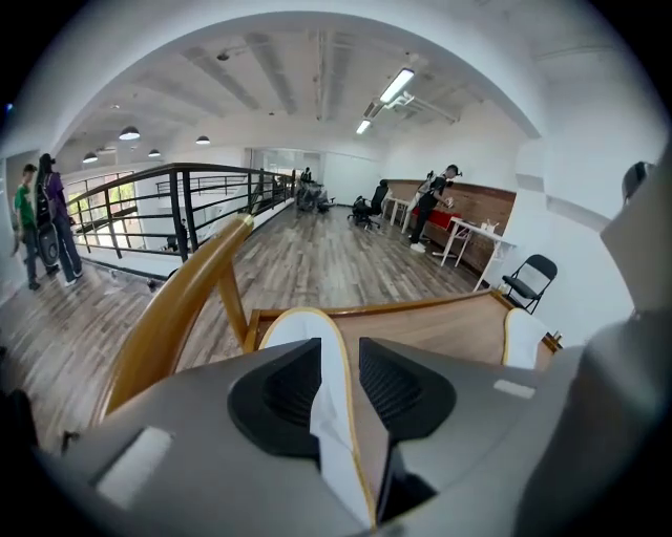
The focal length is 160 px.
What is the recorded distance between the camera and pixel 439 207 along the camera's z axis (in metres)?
3.006

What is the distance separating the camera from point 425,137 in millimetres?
3117

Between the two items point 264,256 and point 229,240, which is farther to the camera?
point 264,256

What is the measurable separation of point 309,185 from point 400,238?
284.4cm

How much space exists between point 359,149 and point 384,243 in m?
4.596

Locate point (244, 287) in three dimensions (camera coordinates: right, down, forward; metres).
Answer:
(-0.805, 0.211, 1.224)

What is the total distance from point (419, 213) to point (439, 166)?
158.1 centimetres

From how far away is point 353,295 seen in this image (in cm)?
137.1

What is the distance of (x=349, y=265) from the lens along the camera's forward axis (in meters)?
1.857

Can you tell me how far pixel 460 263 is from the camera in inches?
98.05

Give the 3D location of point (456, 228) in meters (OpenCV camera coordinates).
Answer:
(1.767, -0.529, 2.035)

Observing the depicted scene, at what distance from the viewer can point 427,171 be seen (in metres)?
3.247

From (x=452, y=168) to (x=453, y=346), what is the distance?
9.739ft

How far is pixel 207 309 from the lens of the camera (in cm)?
94.4

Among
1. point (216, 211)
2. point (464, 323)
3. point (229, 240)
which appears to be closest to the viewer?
point (229, 240)

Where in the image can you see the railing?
[117, 215]

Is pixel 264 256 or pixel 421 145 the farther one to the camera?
pixel 421 145

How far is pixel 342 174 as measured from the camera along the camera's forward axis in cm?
560.5

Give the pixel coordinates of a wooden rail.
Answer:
[173,303]
